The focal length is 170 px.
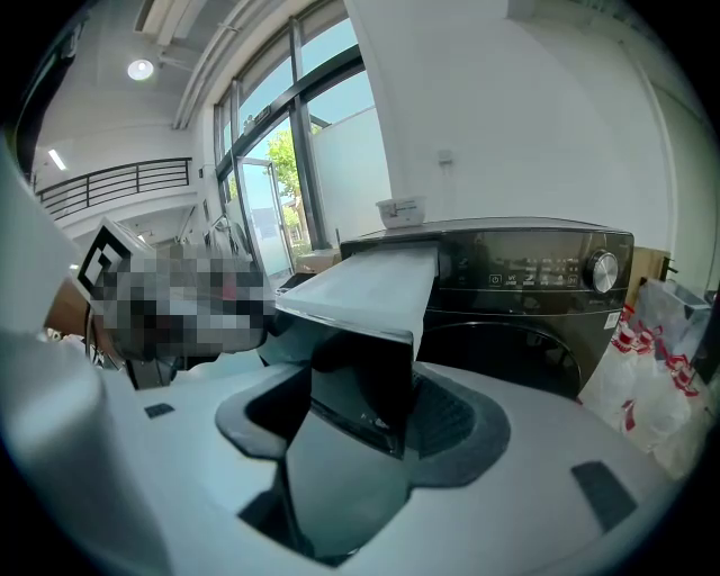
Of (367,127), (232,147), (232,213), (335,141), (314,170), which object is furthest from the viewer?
(232,213)

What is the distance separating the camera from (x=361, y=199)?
1.451m

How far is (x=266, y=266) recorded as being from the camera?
2.790 metres

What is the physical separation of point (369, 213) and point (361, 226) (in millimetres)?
149

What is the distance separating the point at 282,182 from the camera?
8.592 ft

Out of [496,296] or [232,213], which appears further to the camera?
[232,213]

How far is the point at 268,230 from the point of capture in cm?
275.7

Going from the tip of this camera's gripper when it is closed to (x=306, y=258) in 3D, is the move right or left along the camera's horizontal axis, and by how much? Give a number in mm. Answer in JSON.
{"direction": "left", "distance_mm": 459}

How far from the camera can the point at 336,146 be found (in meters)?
1.388

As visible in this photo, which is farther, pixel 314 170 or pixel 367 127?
pixel 314 170

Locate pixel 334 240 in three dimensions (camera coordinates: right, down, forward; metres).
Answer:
(-0.256, -0.439, 1.762)

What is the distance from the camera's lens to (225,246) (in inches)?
87.21

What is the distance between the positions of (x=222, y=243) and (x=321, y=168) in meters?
1.918

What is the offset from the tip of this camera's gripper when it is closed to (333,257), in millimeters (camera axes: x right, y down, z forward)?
(-186, -240, 1172)

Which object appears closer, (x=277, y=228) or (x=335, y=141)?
(x=335, y=141)

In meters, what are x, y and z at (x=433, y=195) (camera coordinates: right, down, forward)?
(0.463, -0.534, 0.934)

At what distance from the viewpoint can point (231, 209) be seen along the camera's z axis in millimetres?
2638

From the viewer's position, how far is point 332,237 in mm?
1767

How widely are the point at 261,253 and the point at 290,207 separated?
0.957m

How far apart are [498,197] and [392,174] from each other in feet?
2.212

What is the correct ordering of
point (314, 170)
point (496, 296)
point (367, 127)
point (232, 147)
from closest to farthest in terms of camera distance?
point (496, 296), point (367, 127), point (314, 170), point (232, 147)

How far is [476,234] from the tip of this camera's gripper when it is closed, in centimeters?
24.2

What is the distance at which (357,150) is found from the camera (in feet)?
4.287

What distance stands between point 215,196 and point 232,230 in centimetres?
133.0

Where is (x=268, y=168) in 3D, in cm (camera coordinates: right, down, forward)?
(-166.4, -208.6, 256.2)

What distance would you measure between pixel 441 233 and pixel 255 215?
315.5 centimetres
